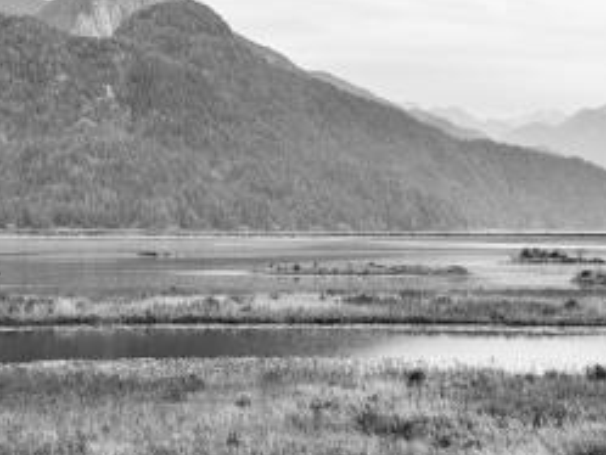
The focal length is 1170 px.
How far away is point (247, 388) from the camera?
1760 inches

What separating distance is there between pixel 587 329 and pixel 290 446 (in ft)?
145

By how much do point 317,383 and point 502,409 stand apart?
32.9ft

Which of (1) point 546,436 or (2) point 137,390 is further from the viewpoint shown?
(2) point 137,390

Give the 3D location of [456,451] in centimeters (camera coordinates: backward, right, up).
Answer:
(-3002, 394, -579)

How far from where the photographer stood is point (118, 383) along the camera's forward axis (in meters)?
46.1

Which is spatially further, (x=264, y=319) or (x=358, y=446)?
(x=264, y=319)

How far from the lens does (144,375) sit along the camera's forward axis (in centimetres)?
4816

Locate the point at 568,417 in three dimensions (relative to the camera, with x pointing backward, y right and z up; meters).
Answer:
(-35.32, 8.11, -5.85)

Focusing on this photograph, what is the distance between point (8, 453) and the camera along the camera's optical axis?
30930 millimetres

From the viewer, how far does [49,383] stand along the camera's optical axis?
1832 inches

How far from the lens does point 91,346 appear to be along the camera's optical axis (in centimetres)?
6453

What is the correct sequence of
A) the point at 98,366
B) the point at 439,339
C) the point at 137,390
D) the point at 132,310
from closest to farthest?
the point at 137,390 < the point at 98,366 < the point at 439,339 < the point at 132,310

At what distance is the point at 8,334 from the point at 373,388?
34677 millimetres

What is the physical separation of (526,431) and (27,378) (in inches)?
906

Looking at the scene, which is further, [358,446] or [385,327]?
[385,327]

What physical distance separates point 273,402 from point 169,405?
11.2ft

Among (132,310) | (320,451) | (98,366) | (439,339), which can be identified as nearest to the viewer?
(320,451)

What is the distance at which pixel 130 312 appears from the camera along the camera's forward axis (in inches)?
3135

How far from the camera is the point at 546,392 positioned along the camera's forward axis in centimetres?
4041

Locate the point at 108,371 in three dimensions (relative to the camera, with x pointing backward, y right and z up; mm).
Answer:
(-50170, -7930, -5961)

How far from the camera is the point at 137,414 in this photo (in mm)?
37488

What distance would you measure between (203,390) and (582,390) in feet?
45.4
